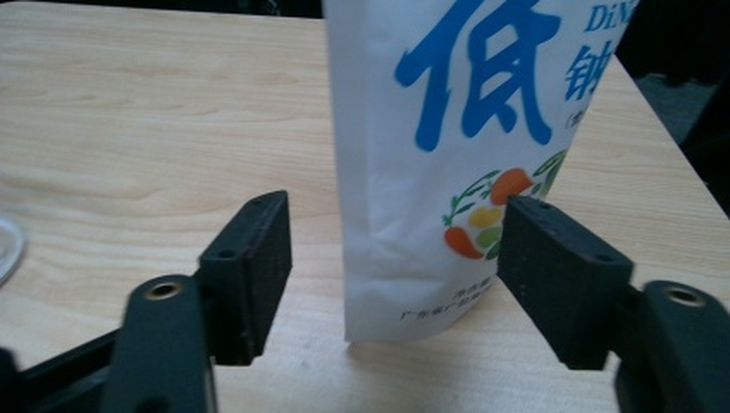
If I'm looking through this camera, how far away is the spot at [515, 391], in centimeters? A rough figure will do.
approx. 14 cm
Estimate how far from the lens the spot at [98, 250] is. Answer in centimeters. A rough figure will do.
approx. 19 cm
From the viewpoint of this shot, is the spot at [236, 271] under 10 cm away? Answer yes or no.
yes
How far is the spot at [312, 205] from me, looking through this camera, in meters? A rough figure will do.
approx. 0.22 m
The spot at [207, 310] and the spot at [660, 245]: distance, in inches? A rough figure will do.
approx. 9 in
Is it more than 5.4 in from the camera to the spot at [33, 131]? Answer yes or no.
yes
